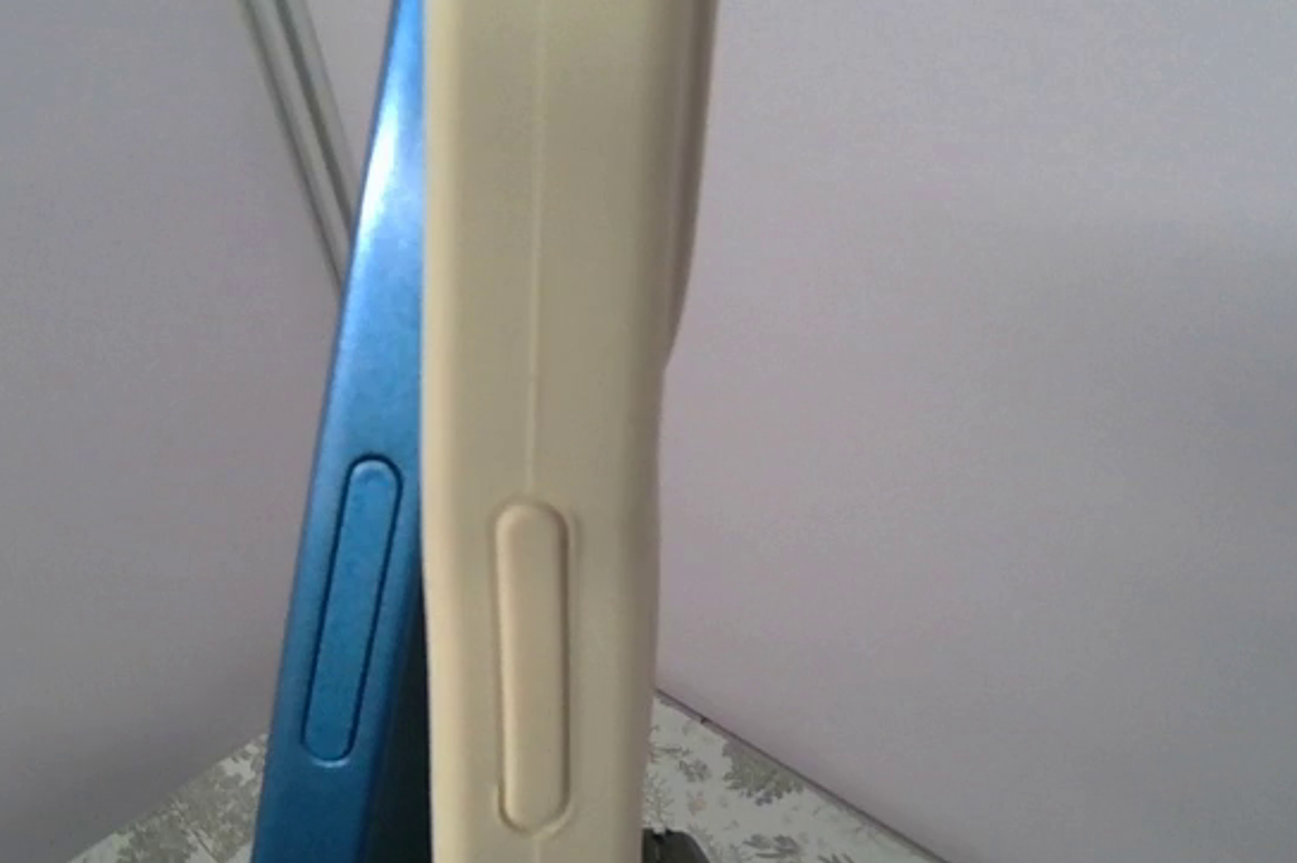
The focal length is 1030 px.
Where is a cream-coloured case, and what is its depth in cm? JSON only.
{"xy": [568, 34], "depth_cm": 4.4}
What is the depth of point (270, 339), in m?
0.707
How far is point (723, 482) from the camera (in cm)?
54.1
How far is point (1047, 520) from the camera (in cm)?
39.5
